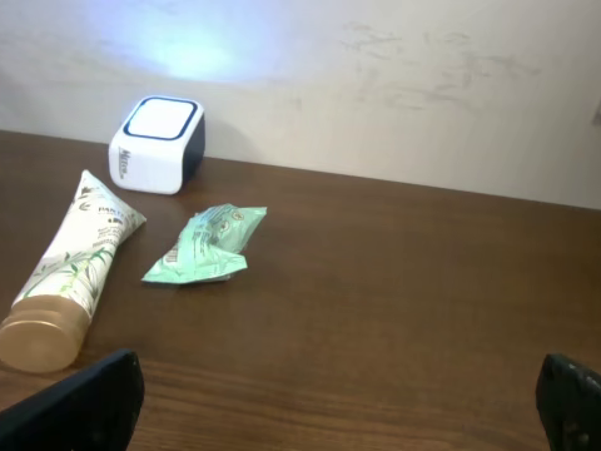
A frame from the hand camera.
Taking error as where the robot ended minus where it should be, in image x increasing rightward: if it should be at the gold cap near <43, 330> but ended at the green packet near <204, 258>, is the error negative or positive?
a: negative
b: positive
b

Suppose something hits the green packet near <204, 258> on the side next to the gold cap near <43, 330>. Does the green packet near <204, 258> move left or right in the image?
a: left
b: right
b

